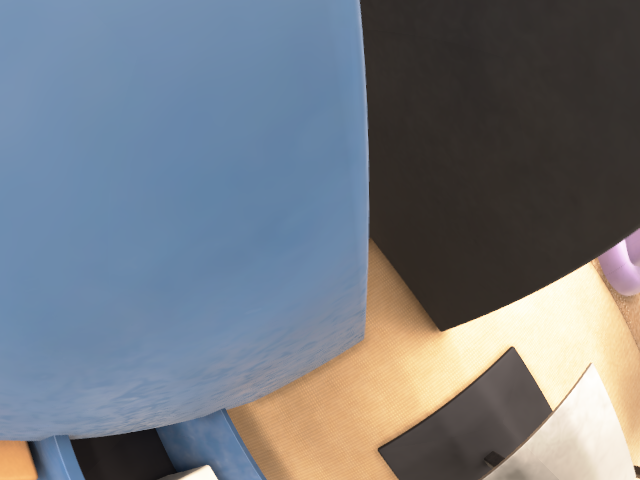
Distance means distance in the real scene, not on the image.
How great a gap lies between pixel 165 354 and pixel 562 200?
468 mm

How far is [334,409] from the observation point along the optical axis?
3.243 feet

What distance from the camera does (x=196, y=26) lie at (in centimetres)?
3.8

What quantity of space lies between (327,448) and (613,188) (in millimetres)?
1241

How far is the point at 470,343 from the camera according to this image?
1.005 meters

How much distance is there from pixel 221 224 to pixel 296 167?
3.2cm

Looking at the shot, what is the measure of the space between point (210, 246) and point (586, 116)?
0.367 m

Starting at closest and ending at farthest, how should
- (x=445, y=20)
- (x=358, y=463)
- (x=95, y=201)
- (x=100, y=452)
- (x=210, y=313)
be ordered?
1. (x=95, y=201)
2. (x=210, y=313)
3. (x=445, y=20)
4. (x=100, y=452)
5. (x=358, y=463)

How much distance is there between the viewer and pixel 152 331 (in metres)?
0.118

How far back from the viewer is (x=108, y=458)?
0.394m

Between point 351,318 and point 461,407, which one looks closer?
point 351,318

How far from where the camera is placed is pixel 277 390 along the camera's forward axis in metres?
1.056

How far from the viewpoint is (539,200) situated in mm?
304

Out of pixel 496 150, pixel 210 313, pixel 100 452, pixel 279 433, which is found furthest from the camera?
pixel 279 433

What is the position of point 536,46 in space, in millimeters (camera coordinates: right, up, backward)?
(241, 216, -176)

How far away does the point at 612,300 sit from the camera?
0.874 meters

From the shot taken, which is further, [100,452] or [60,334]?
[100,452]

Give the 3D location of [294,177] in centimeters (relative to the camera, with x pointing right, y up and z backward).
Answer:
(-0.9, 2.2, -9.1)

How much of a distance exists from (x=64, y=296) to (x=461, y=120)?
49.5 centimetres

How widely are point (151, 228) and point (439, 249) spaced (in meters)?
0.736

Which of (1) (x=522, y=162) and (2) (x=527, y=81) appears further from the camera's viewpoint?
(1) (x=522, y=162)

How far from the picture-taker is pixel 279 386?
0.927 m

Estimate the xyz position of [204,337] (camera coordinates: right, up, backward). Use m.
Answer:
(-0.077, -0.065, -0.160)
